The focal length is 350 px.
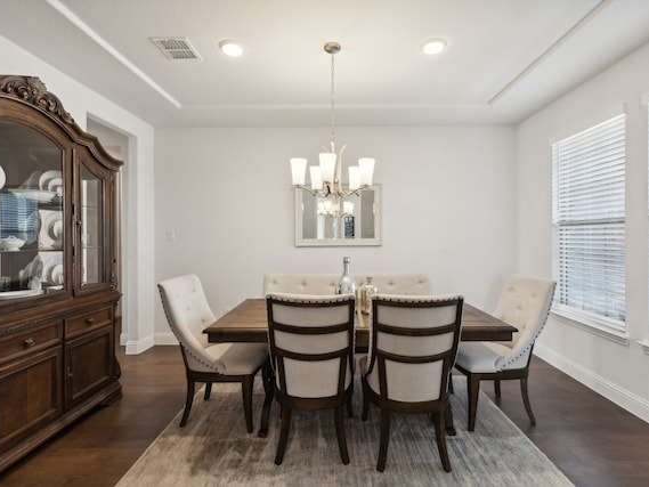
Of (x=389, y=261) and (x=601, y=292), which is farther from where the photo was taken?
(x=389, y=261)

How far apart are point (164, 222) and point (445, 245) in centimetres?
327

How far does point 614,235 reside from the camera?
268cm

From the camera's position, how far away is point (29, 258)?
215 centimetres

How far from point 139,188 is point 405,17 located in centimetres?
317

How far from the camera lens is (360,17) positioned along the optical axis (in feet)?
6.90

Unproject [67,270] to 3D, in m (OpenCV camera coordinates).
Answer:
(-1.62, 0.17, 2.31)

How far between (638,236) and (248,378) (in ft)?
9.28

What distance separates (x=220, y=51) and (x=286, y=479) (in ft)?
8.87

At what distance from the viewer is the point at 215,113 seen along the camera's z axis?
145 inches

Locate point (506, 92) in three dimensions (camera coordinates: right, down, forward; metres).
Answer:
(1.64, -1.35, 3.13)

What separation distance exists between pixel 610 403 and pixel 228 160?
4200 mm

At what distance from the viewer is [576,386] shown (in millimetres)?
2891

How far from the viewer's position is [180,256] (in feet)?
13.7

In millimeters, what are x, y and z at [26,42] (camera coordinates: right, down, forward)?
(-1930, -1304, 2379)

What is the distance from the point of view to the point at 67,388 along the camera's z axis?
2.29 meters

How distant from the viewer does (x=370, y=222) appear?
4053mm

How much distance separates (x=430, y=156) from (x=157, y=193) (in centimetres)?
318

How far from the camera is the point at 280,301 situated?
186cm

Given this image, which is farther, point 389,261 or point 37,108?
point 389,261

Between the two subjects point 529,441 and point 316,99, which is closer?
point 529,441

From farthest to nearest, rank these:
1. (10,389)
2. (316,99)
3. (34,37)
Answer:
(316,99) → (34,37) → (10,389)

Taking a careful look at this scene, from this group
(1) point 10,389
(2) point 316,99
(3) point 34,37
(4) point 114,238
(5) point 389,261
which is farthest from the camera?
(5) point 389,261
